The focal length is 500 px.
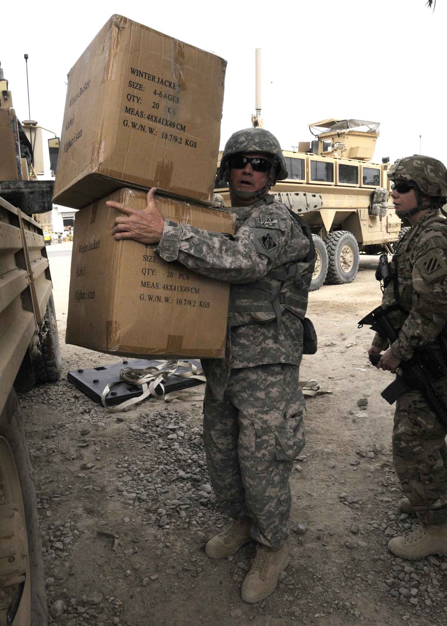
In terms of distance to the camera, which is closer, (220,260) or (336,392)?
(220,260)

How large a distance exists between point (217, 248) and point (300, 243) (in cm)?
42

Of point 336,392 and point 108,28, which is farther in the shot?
point 336,392

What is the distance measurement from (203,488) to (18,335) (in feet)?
4.94

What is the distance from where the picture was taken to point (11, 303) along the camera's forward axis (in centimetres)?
168

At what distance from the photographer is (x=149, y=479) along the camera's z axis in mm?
2781

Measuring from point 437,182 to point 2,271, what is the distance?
1.79 metres

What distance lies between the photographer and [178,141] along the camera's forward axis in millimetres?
1686

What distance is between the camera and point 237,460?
2107mm

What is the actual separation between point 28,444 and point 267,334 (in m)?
1.99

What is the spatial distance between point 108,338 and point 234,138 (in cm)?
101

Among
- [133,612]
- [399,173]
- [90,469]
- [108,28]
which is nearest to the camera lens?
[108,28]

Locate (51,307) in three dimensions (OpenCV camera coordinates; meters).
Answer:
(-1.52, -0.05, 4.40)

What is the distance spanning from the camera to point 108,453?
3072 mm

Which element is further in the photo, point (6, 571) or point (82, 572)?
point (82, 572)

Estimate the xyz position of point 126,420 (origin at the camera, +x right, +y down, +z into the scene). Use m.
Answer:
(-0.69, 0.76, 3.54)

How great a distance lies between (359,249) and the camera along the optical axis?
39.3ft

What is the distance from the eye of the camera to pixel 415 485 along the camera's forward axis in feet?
6.99

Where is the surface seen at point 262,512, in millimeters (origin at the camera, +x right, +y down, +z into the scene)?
(150, 774, 1938)

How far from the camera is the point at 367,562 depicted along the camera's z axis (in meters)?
2.12

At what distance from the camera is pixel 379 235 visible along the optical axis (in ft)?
39.5

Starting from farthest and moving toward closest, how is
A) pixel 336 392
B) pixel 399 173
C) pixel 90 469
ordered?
pixel 336 392 > pixel 90 469 > pixel 399 173

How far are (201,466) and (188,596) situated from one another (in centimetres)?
101
